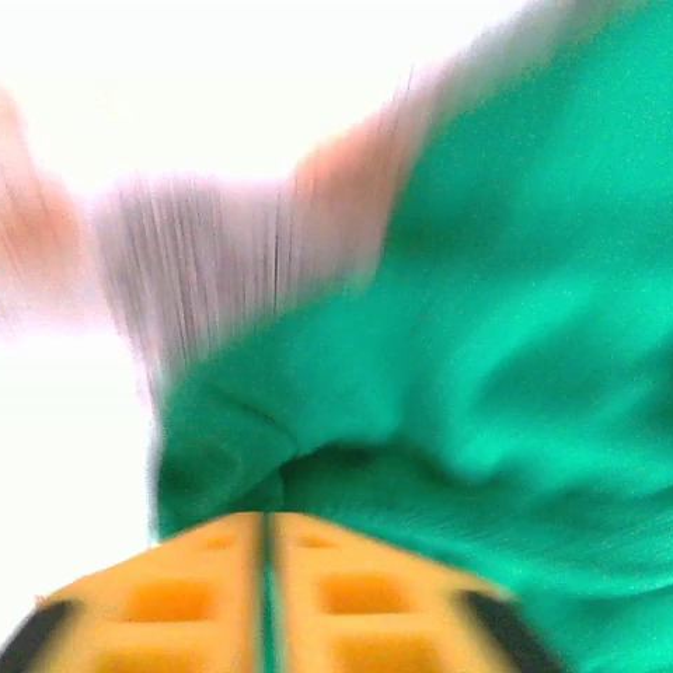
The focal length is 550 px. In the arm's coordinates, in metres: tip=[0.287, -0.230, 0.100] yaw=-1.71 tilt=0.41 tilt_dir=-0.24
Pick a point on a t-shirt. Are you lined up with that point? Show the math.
T-shirt: at (505, 352)
Going straight down, the gripper lands at: (254, 427)
Offset right in the image ~ 0.085 m
Offset up in the image ~ 0.023 m
Image right, in the arm's axes = (cos(yaw), sin(yaw)) = (cos(-1.71), sin(-1.71)) = (-0.139, -0.990)
Image up, in the arm's axes = (-sin(yaw), cos(yaw)) = (0.990, -0.139)
Move = offset right * image right + offset up * image up = 0.085 * (-0.139, -0.990) + 0.023 * (0.990, -0.139) = (0.011, -0.087) m
Goal = tip + move = (0.287, -0.230) + (0.011, -0.087) = (0.298, -0.317) m
Distance to move = sqrt(0.011**2 + (-0.087)**2) = 0.088 m
Lined up (within 0.02 m)? 0.088 >= 0.02, so no
